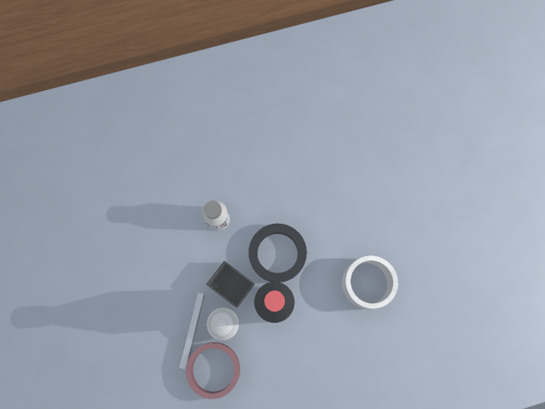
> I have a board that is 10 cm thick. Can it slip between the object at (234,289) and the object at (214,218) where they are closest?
No.
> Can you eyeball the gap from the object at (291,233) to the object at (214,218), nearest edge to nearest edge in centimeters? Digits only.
5
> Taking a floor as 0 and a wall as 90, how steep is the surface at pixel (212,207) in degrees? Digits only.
0
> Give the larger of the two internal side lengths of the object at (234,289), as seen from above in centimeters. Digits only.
7
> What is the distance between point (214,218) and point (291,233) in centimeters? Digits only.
15
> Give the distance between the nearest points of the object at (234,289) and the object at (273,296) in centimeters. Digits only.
2
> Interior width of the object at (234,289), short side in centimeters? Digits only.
5
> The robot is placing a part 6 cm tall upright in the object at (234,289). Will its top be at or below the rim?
No.
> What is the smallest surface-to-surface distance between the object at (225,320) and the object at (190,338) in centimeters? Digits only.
2
